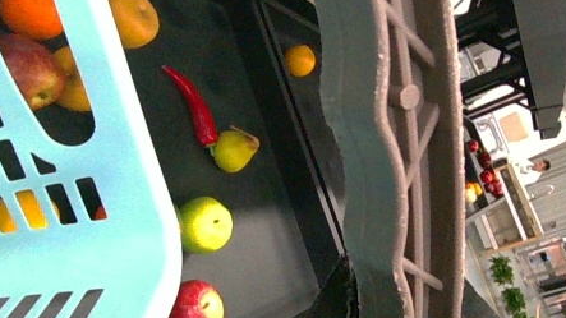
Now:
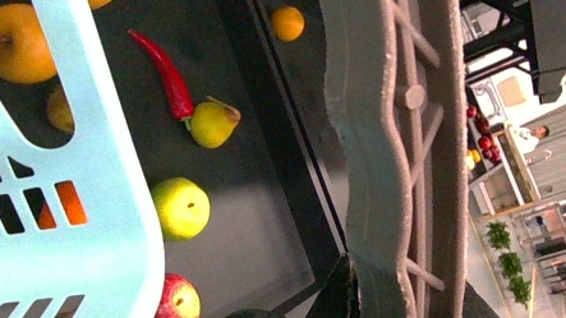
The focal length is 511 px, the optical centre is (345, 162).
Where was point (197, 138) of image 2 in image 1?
[220, 163]
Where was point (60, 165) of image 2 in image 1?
moved
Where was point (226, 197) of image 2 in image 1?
[246, 216]
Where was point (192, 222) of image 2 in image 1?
[216, 236]
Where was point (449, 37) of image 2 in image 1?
moved
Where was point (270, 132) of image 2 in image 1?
[284, 159]
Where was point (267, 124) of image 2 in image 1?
[282, 152]
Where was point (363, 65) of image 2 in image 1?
moved
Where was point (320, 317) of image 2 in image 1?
on the gripper
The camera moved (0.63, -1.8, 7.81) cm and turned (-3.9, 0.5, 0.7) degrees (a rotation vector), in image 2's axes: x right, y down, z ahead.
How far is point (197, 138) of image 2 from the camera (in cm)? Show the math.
Same point in image 1: (220, 163)
Lens distortion: small
With the camera's turn undone = (220, 163) rotated by (3.9, -0.5, -0.7) degrees = (215, 130)
Parallax in x = 215 − 197 = 18 px
Pixels from centre = 215 − 345 = -130 px
Depth = (focal length × move right − pixels from centre × move ahead) / parallax = (511 × 0.63 − (-130) × 7.81) / 18 = (321.93 − (-1015.3)) / 18 = 1337.23 / 18 = 74.3 cm
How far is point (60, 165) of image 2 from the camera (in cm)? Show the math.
Same point in image 1: it moved, so can't triangulate
Estimated depth ≈ 23.3 cm
